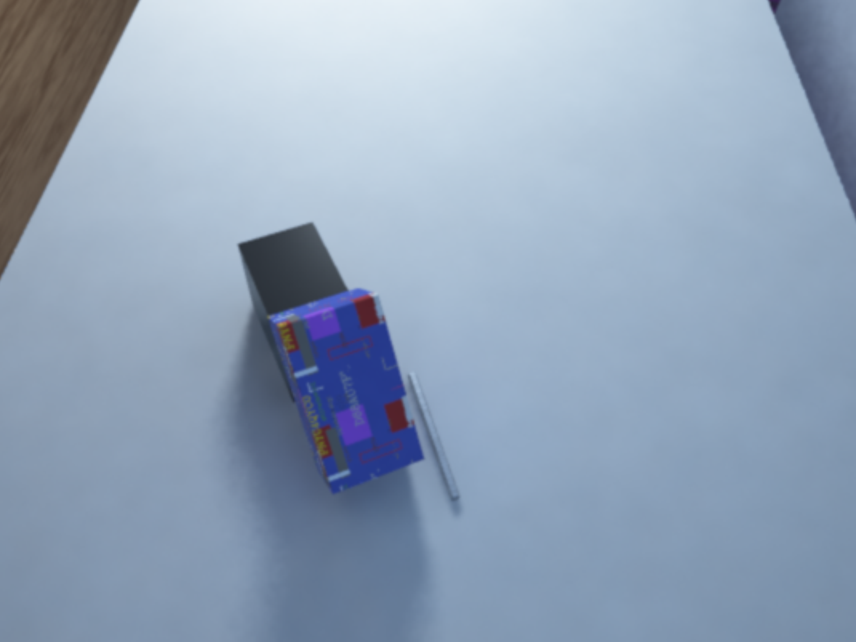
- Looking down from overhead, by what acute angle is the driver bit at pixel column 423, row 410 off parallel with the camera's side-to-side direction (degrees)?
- 73°
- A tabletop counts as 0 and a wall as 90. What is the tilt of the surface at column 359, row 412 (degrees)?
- 49°
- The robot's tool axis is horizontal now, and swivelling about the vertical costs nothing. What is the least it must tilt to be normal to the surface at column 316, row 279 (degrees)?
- 90°
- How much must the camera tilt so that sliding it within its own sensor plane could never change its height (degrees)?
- 39°
